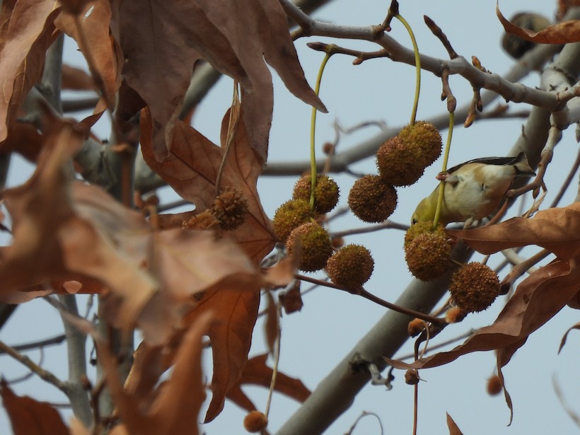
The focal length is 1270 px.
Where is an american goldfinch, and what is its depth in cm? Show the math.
Pixel: (472, 189)
Edge pixels: (412, 222), (527, 160)
Size in pixels = sqrt((527 - 412)**2 + (222 - 160)**2) = 131 px
Real size ~ 8.1 cm
Distance = focal length * real size / size in pixels = 1270 * 8.1 / 131 = 78.5 cm
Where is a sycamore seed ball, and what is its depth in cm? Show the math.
Pixel: (474, 287)
Edge pixels: (453, 300), (496, 274)
Size in pixels = sqrt((496 - 453)**2 + (300 - 274)**2) = 50 px
Real size ~ 2.8 cm
Distance = focal length * real size / size in pixels = 1270 * 2.8 / 50 = 71.1 cm
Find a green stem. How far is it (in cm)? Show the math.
Pixel: (313, 134)
Edge pixels: (310, 206), (328, 45)
Size in pixels = sqrt((328 - 310)**2 + (206 - 45)**2) = 162 px
Real size ~ 8.8 cm
Distance = focal length * real size / size in pixels = 1270 * 8.8 / 162 = 69.0 cm
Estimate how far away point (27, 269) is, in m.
0.459
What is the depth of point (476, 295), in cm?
68.2
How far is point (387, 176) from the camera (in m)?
0.701
